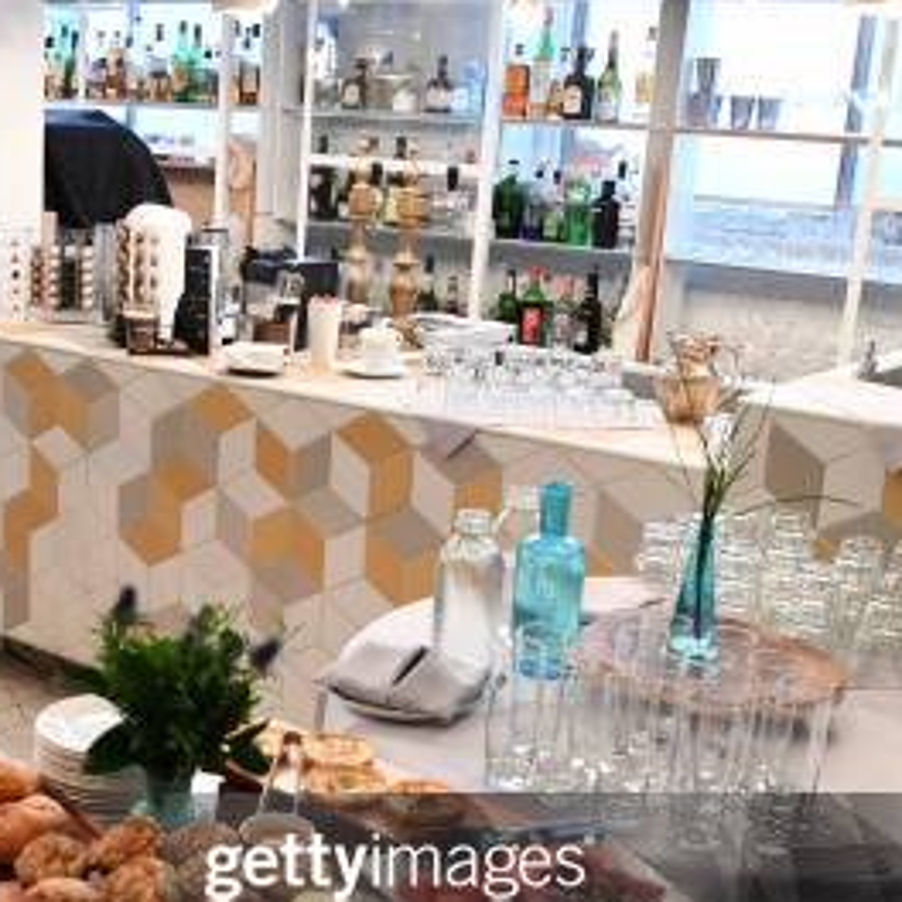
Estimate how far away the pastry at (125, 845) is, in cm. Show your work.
Opposite edges: (91, 856), (158, 831)
True size ≈ 7.5 cm
Apparent size = √((158 - 91)² + (856 - 831)²) = 72 px
Focal length ≈ 1530 px
Distance = focal length · true size / apparent size = 1530 · 7.5 / 72 = 159.4 cm
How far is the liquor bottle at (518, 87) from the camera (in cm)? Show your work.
Opposite edges: (518, 55), (514, 119)
True size ≈ 25.1 cm
Apparent size = √((518 - 514)² + (119 - 55)²) = 64 px
Distance = focal length · true size / apparent size = 1530 · 25.1 / 64 = 600.0 cm
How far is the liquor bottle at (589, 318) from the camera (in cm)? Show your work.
Opposite edges: (590, 272), (588, 356)
True size ≈ 31.1 cm
Apparent size = √((590 - 588)² + (356 - 272)²) = 84 px
Distance = focal length · true size / apparent size = 1530 · 31.1 / 84 = 566.5 cm
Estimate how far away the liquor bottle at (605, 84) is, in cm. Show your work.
Opposite edges: (613, 33), (606, 123)
True size ≈ 34.0 cm
Apparent size = √((613 - 606)² + (123 - 33)²) = 90 px
Distance = focal length · true size / apparent size = 1530 · 34.0 / 90 = 578.0 cm
